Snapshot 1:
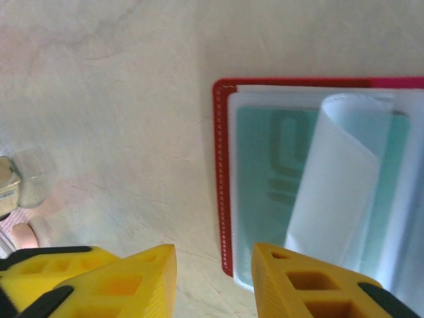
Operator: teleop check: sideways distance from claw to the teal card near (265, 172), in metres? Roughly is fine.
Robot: right: 0.02 m
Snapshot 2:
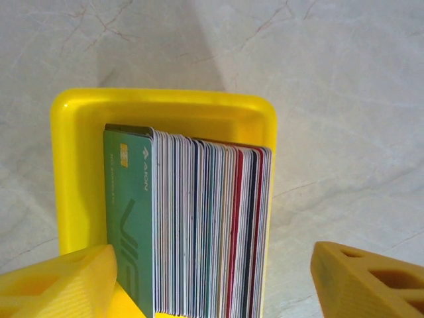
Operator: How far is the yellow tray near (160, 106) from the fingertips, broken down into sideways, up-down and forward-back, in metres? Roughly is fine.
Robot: left: 0.02 m, up: 0.04 m and forward: 0.04 m
